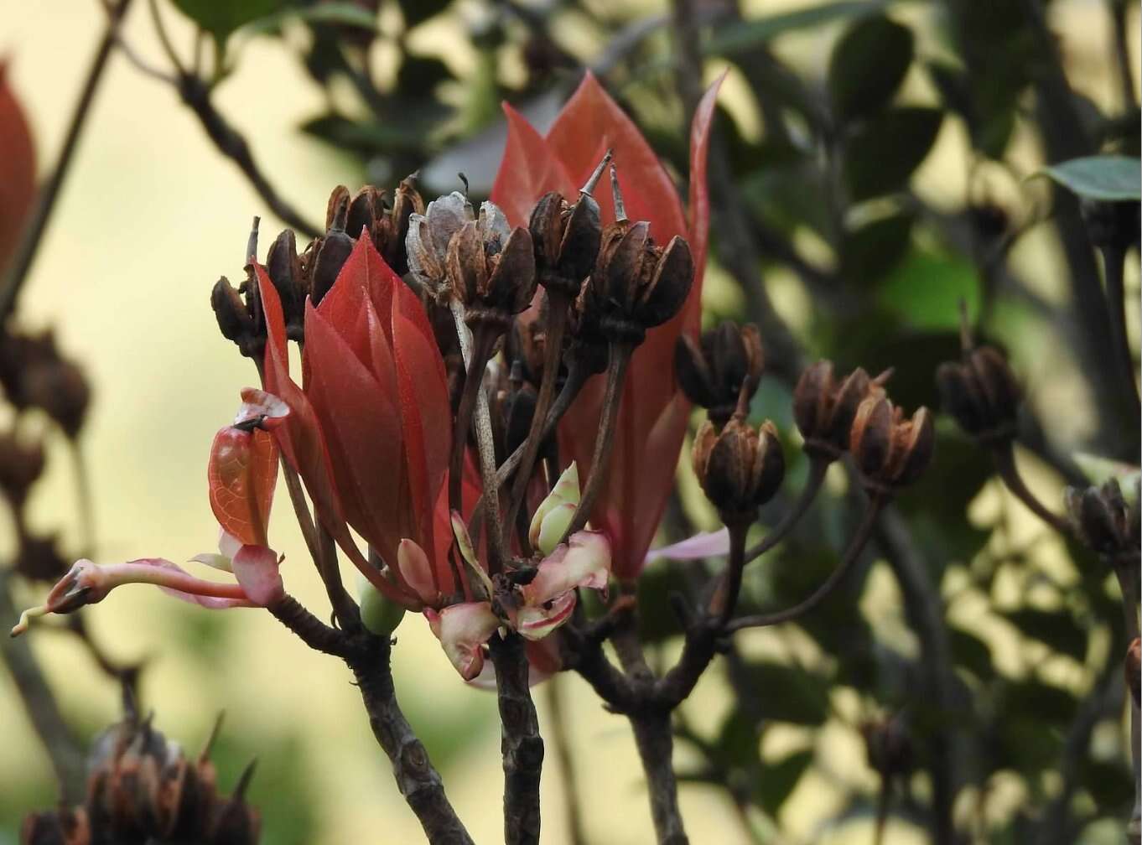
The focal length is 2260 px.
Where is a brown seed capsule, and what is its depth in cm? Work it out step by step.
Position in the image: (491, 268)
Edges: (483, 204), (499, 331)
Apparent size = √((499 - 483)² + (331 - 204)²) = 128 px
Actual size ≈ 1.3 cm
Depth = focal length · actual size / apparent size = 2260 · 1.3 / 128 = 23.0 cm
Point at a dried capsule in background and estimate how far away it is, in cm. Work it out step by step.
Position in the image: (719, 368)
Edges: (698, 404), (744, 325)
Apparent size = √((744 - 698)² + (404 - 325)²) = 91 px
Actual size ≈ 1.0 cm
Depth = focal length · actual size / apparent size = 2260 · 1.0 / 91 = 24.8 cm
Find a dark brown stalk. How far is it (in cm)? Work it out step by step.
Position in the image: (540, 402)
Edges: (506, 541), (563, 292)
Apparent size = √((563 - 506)² + (541 - 292)²) = 255 px
Actual size ≈ 2.5 cm
Depth = focal length · actual size / apparent size = 2260 · 2.5 / 255 = 22.2 cm
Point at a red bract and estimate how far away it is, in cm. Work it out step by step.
Position in the image: (653, 358)
Edges: (589, 73), (640, 570)
Apparent size = √((640 - 589)² + (570 - 73)²) = 500 px
Actual size ≈ 5.6 cm
Depth = focal length · actual size / apparent size = 2260 · 5.6 / 500 = 25.3 cm
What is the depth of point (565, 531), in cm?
22.5
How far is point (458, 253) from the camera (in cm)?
22.2
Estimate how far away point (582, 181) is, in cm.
26.0
